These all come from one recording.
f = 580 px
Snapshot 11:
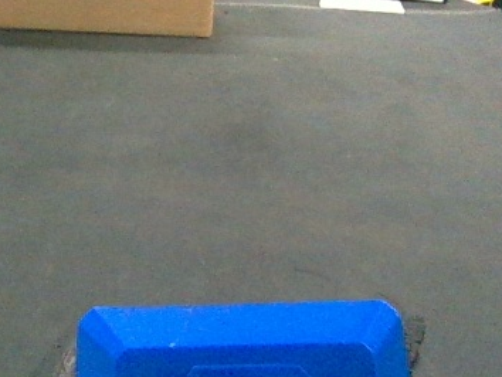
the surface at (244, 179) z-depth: 63.5 cm
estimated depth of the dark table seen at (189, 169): 64.6 cm
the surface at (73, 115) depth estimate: 76.2 cm
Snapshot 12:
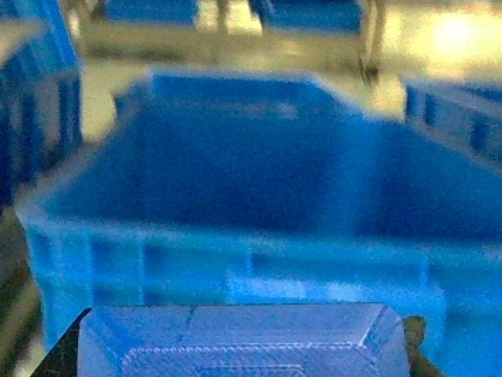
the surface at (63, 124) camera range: 97.5 cm
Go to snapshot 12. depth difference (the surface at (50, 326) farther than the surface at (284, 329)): 22.5 cm
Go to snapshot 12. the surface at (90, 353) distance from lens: 7.1 cm
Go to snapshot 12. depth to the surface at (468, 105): 82.7 cm
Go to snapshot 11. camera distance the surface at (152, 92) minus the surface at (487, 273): 35.1 cm
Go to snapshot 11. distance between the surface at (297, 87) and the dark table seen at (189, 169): 34.8 cm
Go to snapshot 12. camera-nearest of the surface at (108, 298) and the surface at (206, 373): the surface at (206, 373)
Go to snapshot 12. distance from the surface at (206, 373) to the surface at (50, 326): 25.7 cm
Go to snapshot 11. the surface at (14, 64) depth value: 94.1 cm
